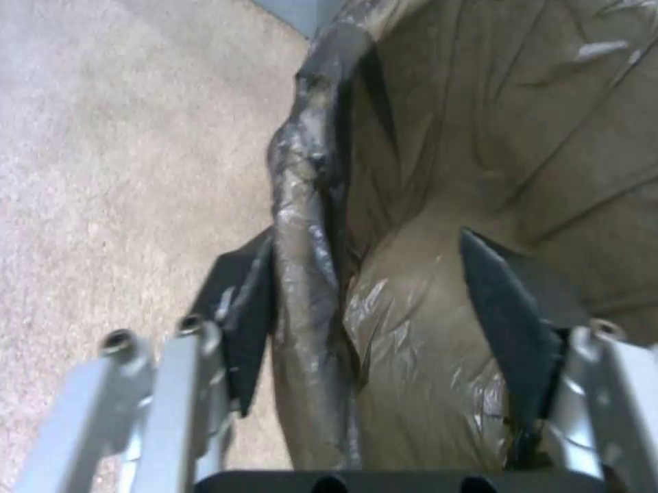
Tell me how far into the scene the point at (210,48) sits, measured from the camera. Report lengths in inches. 17.8 inches
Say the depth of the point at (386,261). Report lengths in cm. 33.1 centimetres
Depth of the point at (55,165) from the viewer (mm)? 379 millimetres
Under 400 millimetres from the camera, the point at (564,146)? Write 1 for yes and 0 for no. 1
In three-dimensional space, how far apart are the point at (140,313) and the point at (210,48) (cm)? 28.1 centimetres
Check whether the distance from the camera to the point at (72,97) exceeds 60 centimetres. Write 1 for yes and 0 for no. 0
